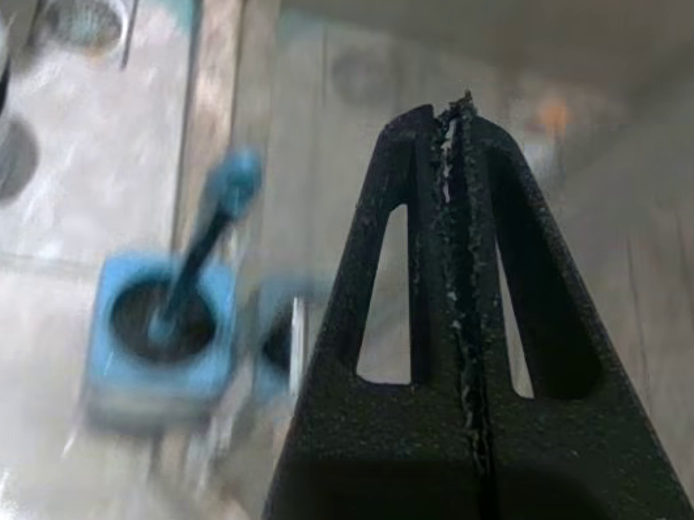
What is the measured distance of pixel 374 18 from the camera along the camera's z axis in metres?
0.97

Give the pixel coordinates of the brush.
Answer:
(208, 234)

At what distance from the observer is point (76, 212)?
2.682 feet

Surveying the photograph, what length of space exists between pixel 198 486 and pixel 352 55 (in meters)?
0.50

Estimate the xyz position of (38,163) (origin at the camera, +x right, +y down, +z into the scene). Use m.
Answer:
(-0.300, -0.094, 0.818)

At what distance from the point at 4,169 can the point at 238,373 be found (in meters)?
0.32

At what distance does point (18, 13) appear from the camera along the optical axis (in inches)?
34.23

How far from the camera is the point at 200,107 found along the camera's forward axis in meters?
0.87

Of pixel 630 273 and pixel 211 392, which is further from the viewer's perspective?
pixel 630 273

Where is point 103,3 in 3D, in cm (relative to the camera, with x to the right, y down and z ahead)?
(-26.9, -28.4, 91.2)

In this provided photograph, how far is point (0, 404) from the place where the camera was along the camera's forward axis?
0.73m

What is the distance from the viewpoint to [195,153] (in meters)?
0.86

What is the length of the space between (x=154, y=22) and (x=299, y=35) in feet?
0.54

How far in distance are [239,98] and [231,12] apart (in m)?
0.11

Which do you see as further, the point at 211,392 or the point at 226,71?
the point at 226,71

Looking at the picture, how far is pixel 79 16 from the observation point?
895 mm

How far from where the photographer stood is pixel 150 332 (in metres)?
0.63
